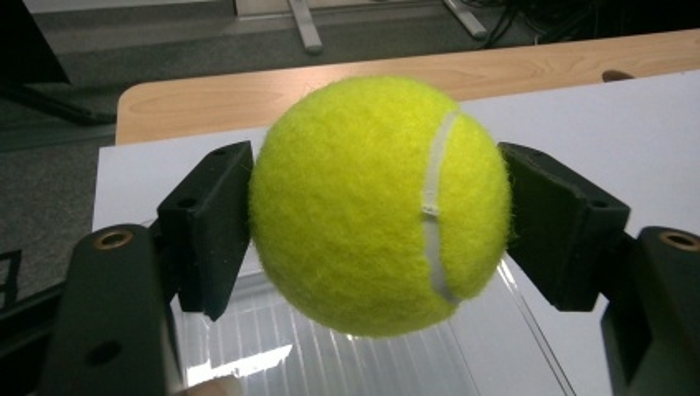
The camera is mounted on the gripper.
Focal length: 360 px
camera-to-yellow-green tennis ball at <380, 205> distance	76 millimetres
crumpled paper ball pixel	no crumpled paper ball visible
